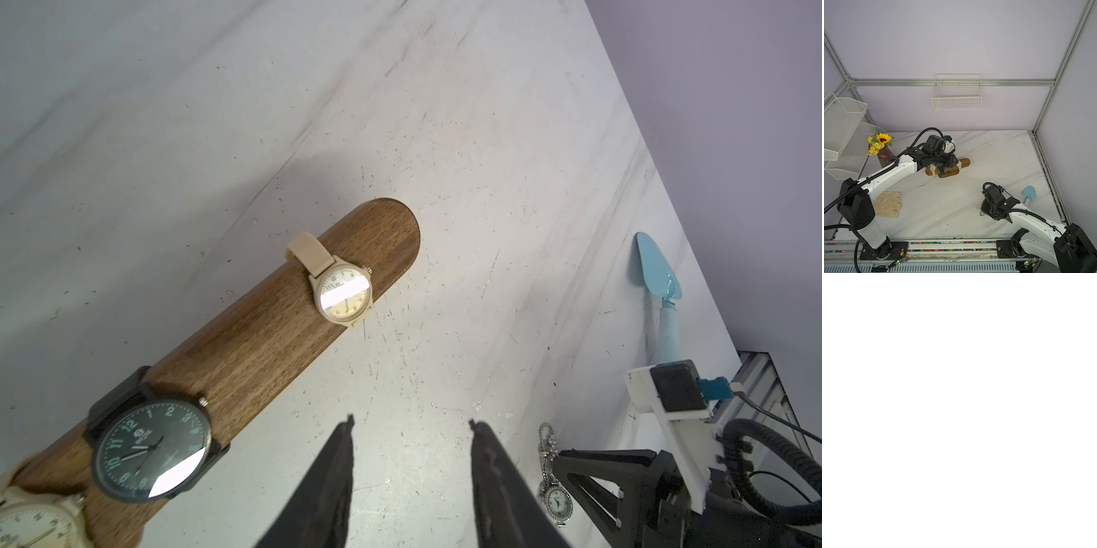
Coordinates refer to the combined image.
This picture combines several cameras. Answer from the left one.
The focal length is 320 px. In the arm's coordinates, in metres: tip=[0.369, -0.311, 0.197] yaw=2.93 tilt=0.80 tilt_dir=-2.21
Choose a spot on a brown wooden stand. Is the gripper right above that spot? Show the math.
Brown wooden stand: at (273, 333)
Where the gripper would land: (330, 381)
Gap right in the picture ≈ -0.043 m
Gap up in the picture ≈ 0.032 m
Picture right, in the arm's axes = (cos(yaw), sin(yaw)) = (cos(2.93), sin(2.93)) = (-0.978, 0.210)
Picture up, in the arm's axes = (-sin(yaw), cos(yaw)) = (-0.210, -0.978)
Move = gap right · picture right + gap up · picture up = -0.043 · (-0.978, 0.210) + 0.032 · (-0.210, -0.978) = (0.035, -0.040) m
Target = tip + move = (0.369, -0.311) + (0.035, -0.040) = (0.404, -0.351) m
Distance to move = √(0.035² + (-0.040)²) = 0.053 m
Lined up (within 0.02 m)? 0.053 ≥ 0.02, so no
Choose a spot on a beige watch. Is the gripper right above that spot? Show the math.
Beige watch: at (347, 295)
Where the gripper would land: (330, 381)
Gap right in the picture ≈ -0.007 m (as if seen from straight overhead; perspective puts the point's pixel right of the landing spot)
Gap up in the picture ≈ 0.051 m
Picture right, in the arm's axes = (cos(yaw), sin(yaw)) = (cos(2.93), sin(2.93)) = (-0.978, 0.210)
Picture up, in the arm's axes = (-sin(yaw), cos(yaw)) = (-0.210, -0.978)
Move = gap right · picture right + gap up · picture up = -0.007 · (-0.978, 0.210) + 0.051 · (-0.210, -0.978) = (-0.004, -0.051) m
Target = tip + move = (0.369, -0.311) + (-0.004, -0.051) = (0.365, -0.362) m
Distance to move = √((-0.004)² + (-0.051)²) = 0.051 m
Lined up (within 0.02 m)? 0.051 ≥ 0.02, so no
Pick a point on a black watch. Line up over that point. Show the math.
Black watch: at (148, 451)
Where the gripper would land: (330, 381)
Gap right in the picture ≈ -0.087 m
Gap up in the picture ≈ -0.015 m
Picture right, in the arm's axes = (cos(yaw), sin(yaw)) = (cos(2.93), sin(2.93)) = (-0.978, 0.210)
Picture up, in the arm's axes = (-sin(yaw), cos(yaw)) = (-0.210, -0.978)
Move = gap right · picture right + gap up · picture up = -0.087 · (-0.978, 0.210) + (-0.015) · (-0.210, -0.978) = (0.088, -0.004) m
Target = tip + move = (0.369, -0.311) + (0.088, -0.004) = (0.457, -0.315) m
Distance to move = √(0.088² + (-0.004)²) = 0.088 m
Lined up before moving (within 0.02 m)? 0.088 ≥ 0.02, so no
